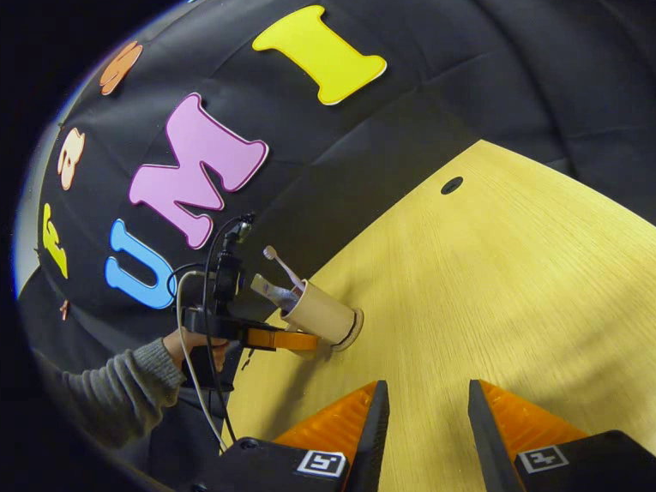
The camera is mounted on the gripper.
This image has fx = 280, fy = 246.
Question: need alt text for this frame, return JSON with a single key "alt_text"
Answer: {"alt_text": "Wrist camera view of a hand holding a second gripper beside a tilted cup on a light wood table, with colorful letters on a black backdrop"}

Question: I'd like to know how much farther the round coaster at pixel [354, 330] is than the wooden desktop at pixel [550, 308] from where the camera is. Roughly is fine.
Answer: Approximately 9 inches.

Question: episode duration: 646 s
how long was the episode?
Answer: The episode lasted 646 s.

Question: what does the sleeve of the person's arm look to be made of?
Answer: grey knit fabric

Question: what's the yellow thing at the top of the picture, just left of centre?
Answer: a letter I

